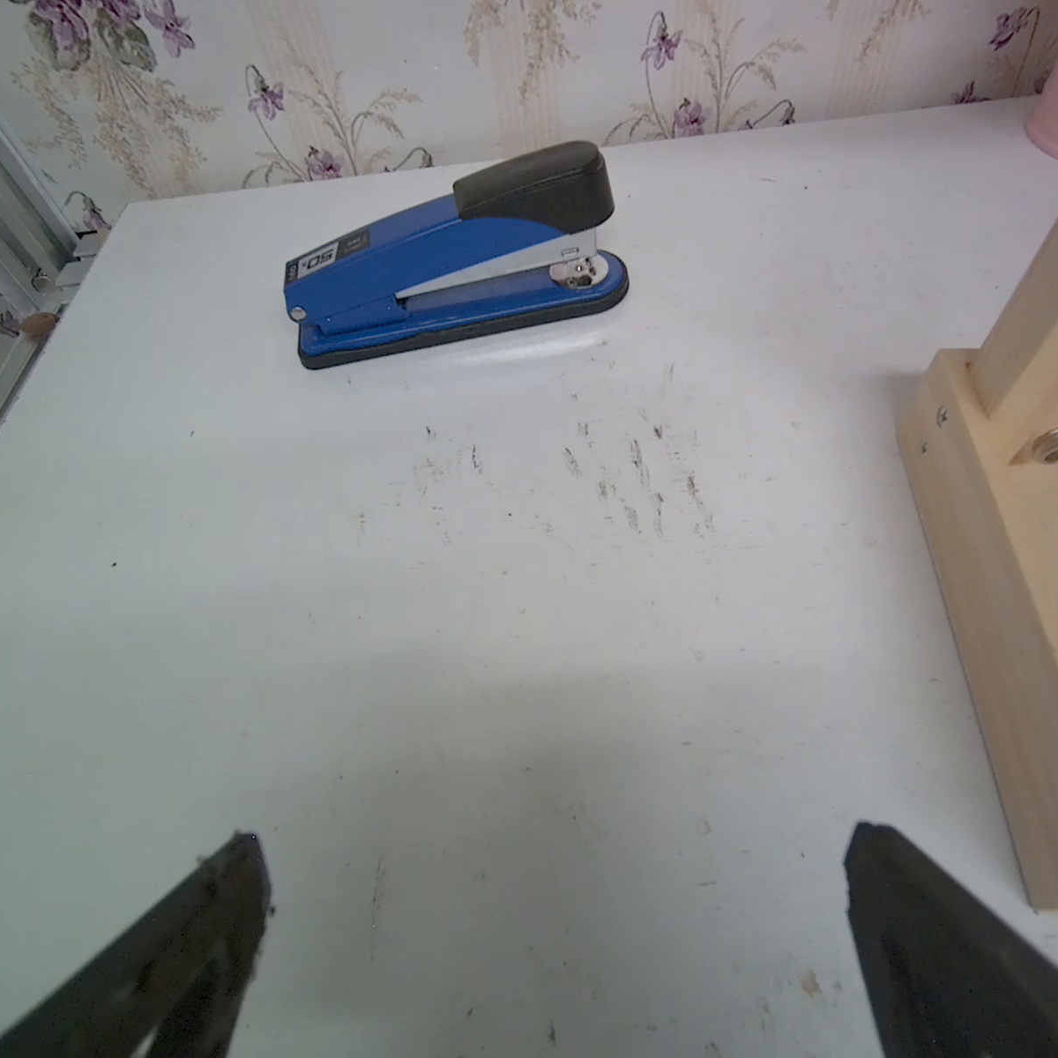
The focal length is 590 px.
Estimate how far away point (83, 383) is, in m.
0.277
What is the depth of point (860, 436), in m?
0.228
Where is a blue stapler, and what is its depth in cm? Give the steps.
Pixel: (490, 258)
Edge pixels: (284, 287), (598, 224)
Size in the image = √((598 - 284)² + (287 - 224)²) = 320 px
Physical size ≈ 13.5 cm
Distance from the camera = focal length · physical size / size in the image = 590 · 13.5 / 320 = 24.9 cm
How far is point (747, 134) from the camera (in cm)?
36.6
